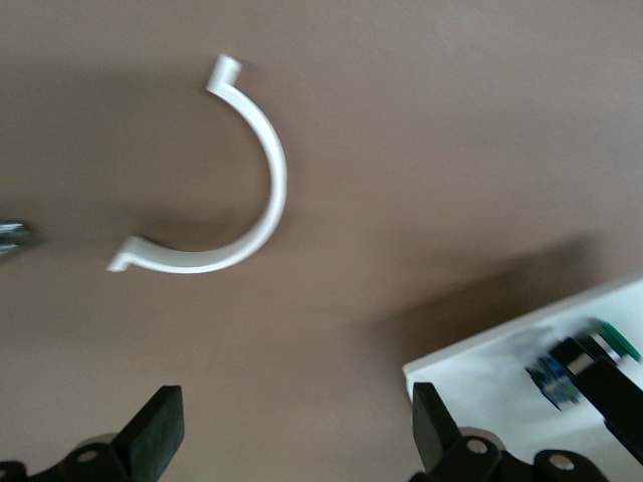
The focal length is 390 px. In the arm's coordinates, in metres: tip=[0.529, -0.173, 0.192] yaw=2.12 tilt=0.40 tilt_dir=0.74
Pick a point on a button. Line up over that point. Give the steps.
Button: pixel (580, 360)
Where the gripper would land: (293, 213)
Offset right in the picture ≈ 0.229 m
Offset up in the picture ≈ -0.104 m
Picture right, in the arm's axes = (cos(yaw), sin(yaw)) = (cos(2.12), sin(2.12)) = (-0.522, 0.853)
Picture up, in the arm's axes = (-sin(yaw), cos(yaw)) = (-0.853, -0.522)
Move = offset right * picture right + offset up * picture up = 0.229 * (-0.522, 0.853) + (-0.104) * (-0.853, -0.522) = (-0.031, 0.250) m
New position = tip + move = (0.529, -0.173) + (-0.031, 0.250) = (0.498, 0.077) m
Length of the move = sqrt((-0.031)^2 + 0.250^2) = 0.252 m
Lined up before moving (within 0.02 m)? 0.252 >= 0.02, so no
